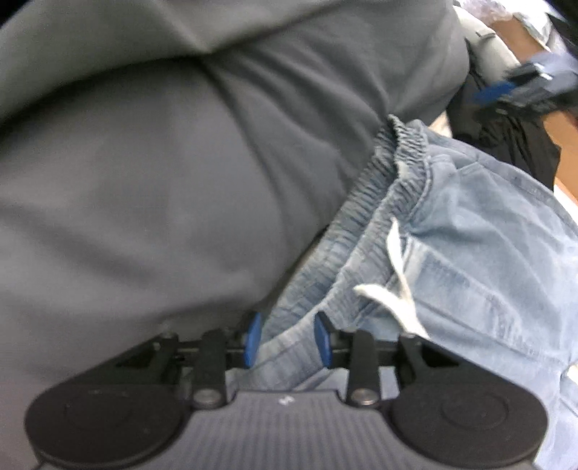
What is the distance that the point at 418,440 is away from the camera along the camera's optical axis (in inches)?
1.55

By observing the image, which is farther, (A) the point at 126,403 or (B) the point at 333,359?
(B) the point at 333,359

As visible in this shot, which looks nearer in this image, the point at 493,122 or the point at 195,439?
the point at 195,439

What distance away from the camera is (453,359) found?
7.0 centimetres

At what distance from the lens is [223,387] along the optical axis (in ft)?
0.202

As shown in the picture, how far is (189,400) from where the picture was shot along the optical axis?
56 millimetres

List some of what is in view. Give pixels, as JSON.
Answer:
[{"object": "dark garment", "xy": [513, 141]}, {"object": "white drawstring", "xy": [404, 307]}, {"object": "gathered elastic waistband", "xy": [365, 203]}]

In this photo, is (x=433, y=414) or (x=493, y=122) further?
(x=493, y=122)

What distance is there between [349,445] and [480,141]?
0.464 metres

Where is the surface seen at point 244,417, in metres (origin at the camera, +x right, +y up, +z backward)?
(-0.011, -0.038, -0.051)

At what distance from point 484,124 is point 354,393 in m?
0.470

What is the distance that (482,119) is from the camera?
316 mm

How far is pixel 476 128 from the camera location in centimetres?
32.3

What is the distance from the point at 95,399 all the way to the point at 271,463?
0.047 m

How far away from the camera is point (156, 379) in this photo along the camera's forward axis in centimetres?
6.1

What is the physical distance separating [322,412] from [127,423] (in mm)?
45

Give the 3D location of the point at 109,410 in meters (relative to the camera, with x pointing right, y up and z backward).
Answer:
(-0.043, -0.039, -0.043)

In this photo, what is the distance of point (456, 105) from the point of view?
315 millimetres
